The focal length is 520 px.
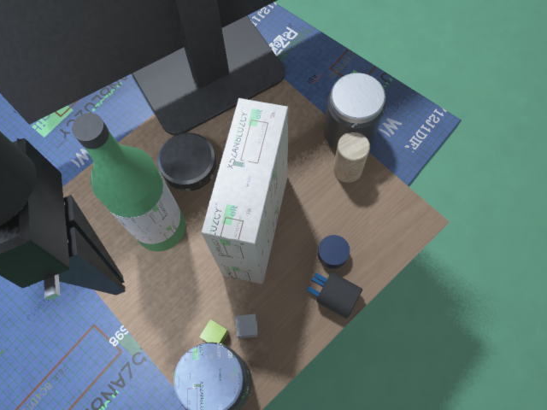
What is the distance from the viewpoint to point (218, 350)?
575 millimetres

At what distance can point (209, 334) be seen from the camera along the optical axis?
0.68m

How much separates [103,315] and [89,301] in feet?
0.10

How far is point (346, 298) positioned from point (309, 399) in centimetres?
69.6

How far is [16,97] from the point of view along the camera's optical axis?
2.224ft

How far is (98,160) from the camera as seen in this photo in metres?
0.52

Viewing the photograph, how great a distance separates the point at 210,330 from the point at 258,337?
0.222ft

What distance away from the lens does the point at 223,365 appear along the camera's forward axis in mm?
570

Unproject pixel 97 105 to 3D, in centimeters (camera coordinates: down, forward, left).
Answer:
(-16.3, 84.2, 28.8)

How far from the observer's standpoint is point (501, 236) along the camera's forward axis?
1.42 metres

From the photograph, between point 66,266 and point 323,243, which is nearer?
point 66,266

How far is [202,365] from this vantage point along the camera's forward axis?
1.871 ft

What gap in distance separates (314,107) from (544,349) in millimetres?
928

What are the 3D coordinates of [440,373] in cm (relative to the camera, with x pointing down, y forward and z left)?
(41.5, 130.1, -41.0)

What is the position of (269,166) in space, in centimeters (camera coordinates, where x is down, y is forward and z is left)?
(-4.2, 57.4, 0.4)

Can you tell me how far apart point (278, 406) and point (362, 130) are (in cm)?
82.4

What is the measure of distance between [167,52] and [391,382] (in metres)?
0.96

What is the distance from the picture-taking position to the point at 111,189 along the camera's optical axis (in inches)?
21.97

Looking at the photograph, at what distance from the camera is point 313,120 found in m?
0.82
